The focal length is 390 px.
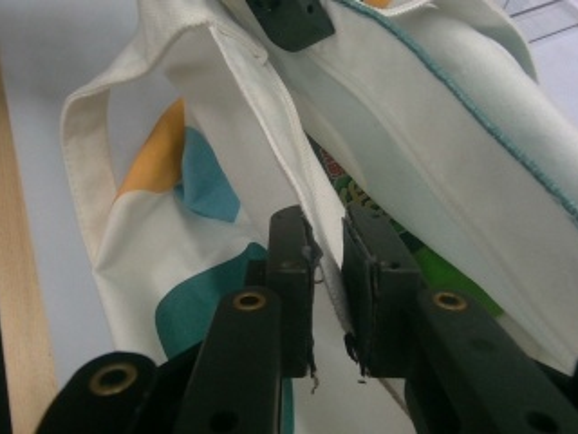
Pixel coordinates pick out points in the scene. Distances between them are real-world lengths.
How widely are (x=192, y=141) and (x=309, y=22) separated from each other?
0.094 meters

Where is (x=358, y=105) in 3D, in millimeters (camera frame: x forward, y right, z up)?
(148, 26, 42)

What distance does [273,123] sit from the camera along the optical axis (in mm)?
105

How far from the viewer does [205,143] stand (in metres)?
0.197

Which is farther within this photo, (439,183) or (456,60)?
(456,60)

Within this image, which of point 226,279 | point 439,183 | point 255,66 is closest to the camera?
point 255,66

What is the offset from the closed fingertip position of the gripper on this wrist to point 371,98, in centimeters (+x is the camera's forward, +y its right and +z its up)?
(3.2, 2.1, 5.0)

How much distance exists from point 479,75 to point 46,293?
24.7 centimetres

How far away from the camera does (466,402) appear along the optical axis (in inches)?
2.03

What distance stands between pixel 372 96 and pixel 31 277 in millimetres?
212

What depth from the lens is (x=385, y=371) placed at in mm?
78

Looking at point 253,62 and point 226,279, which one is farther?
point 226,279

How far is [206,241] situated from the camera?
216mm

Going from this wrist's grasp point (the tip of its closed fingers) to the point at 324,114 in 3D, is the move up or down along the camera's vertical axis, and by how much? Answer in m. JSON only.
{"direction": "up", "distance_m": 0.048}

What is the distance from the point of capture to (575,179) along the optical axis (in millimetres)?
153

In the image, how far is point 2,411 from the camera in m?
0.259

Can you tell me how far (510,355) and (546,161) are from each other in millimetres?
132

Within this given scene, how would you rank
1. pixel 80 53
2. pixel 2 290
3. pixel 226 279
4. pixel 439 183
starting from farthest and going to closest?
1. pixel 80 53
2. pixel 2 290
3. pixel 226 279
4. pixel 439 183

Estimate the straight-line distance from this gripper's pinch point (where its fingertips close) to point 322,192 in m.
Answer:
0.014

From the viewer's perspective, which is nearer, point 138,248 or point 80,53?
point 138,248

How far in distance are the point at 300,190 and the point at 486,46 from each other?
12.9cm

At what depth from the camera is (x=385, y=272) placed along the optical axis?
0.243 feet

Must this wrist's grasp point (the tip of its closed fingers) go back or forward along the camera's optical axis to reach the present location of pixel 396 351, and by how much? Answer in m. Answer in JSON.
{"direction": "back", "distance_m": 0.035}

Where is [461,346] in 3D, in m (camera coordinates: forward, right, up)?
(0.059, 0.026, -0.019)

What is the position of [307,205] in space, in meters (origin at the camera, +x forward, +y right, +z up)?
(0.103, 0.005, 0.003)

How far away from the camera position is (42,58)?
293 millimetres

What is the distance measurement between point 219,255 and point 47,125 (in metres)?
0.162
